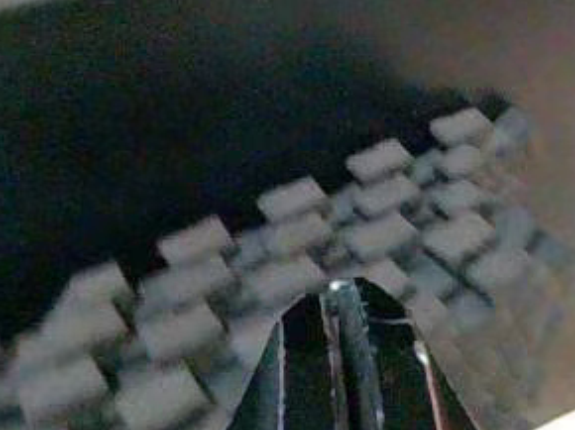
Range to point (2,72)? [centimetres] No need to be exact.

30 centimetres.

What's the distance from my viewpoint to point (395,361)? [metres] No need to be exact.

0.09 metres.

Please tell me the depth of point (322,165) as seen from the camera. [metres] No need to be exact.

0.43 metres.

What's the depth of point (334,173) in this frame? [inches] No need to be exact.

17 inches.

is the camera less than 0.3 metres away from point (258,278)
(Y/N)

N.

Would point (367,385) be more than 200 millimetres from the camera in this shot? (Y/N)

N.

